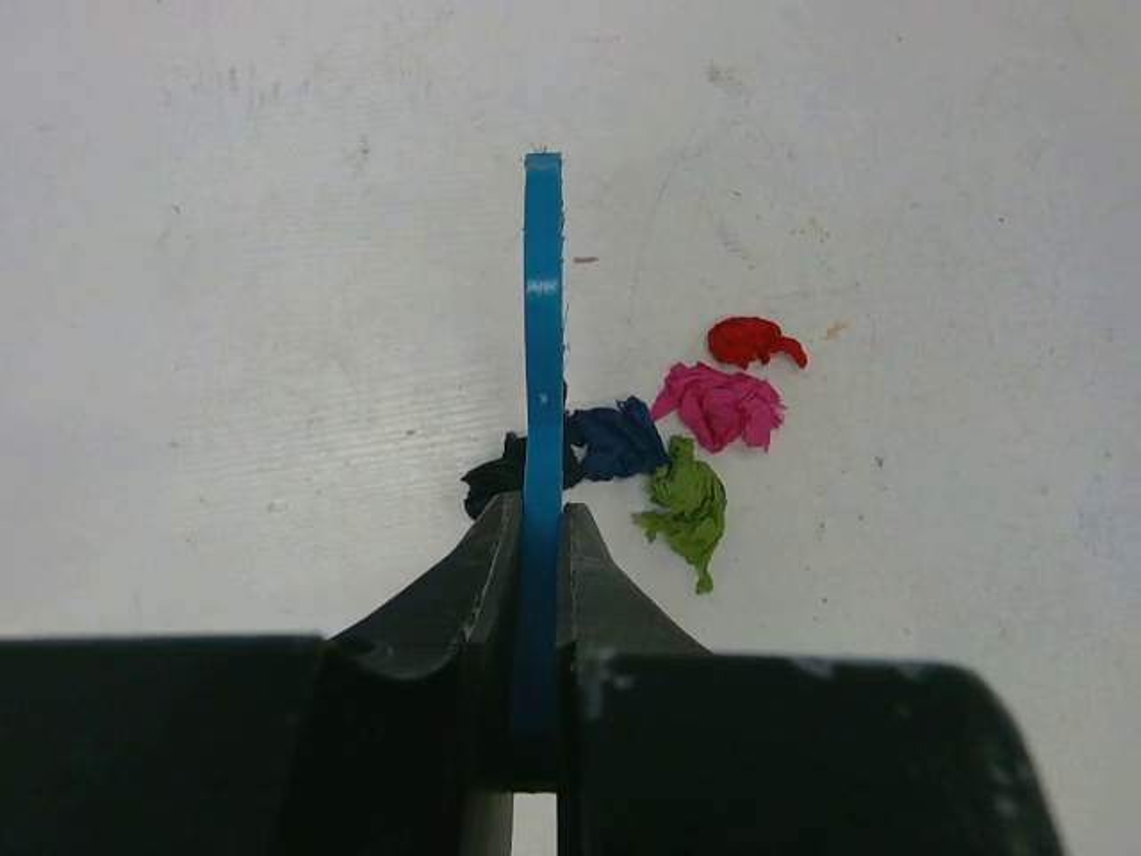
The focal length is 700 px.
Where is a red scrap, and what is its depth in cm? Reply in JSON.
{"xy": [738, 339], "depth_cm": 35.0}
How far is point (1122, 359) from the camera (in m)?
0.384
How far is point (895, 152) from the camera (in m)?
0.383
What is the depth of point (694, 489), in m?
0.332
